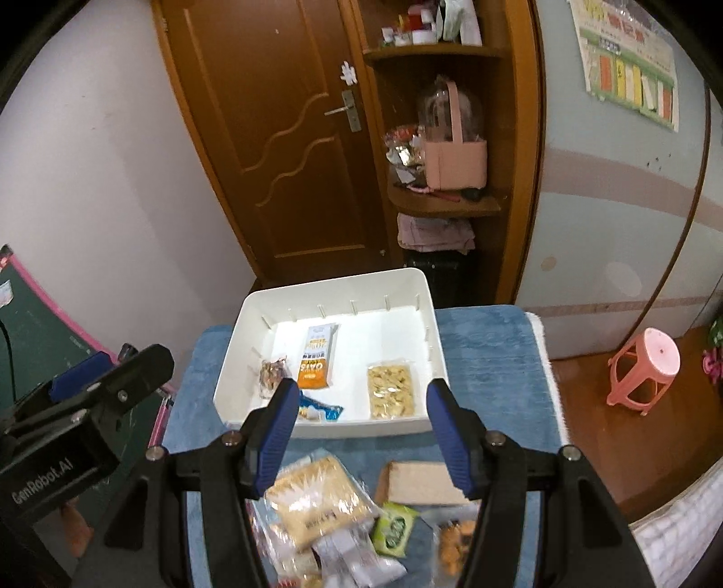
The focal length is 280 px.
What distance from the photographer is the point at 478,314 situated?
45.0cm

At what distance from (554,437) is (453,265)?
76.0 centimetres

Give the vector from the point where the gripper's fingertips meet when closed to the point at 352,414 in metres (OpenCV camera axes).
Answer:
(-0.014, 0.109, 0.248)

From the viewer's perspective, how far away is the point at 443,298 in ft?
3.508

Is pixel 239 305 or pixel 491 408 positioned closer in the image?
pixel 491 408

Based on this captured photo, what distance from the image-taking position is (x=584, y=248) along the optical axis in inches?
23.08

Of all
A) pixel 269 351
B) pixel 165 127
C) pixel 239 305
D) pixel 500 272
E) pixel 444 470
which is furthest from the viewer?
pixel 239 305

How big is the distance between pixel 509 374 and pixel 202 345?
0.589 m

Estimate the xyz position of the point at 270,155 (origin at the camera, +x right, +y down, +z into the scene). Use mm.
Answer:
(-422, -723, 1089)

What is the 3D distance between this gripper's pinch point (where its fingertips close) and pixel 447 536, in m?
0.244

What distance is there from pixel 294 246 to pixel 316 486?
1378 mm

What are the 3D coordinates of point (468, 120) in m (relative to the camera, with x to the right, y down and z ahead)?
(0.272, -0.485, 0.539)

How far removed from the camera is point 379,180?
115.1cm

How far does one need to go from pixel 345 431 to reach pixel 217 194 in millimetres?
1400

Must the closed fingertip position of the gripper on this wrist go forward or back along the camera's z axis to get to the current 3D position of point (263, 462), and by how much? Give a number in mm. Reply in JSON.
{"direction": "back", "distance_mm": 58}

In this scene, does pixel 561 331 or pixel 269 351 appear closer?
pixel 269 351

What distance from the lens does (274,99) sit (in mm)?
877

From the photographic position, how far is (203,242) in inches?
45.96

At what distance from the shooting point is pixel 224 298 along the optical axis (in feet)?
4.443

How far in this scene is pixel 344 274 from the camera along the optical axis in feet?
5.291

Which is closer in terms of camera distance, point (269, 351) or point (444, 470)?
point (444, 470)

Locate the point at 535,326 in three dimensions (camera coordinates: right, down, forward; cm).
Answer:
(30.1, 2.6, 41.3)

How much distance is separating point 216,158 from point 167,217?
1.348ft

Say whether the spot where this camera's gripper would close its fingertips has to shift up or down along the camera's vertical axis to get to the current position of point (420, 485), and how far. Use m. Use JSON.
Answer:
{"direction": "down", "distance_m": 0.173}

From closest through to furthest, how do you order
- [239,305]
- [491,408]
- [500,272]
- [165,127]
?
1. [491,408]
2. [500,272]
3. [165,127]
4. [239,305]

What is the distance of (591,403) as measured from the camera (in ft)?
2.736

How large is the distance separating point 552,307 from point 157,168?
1.622 metres
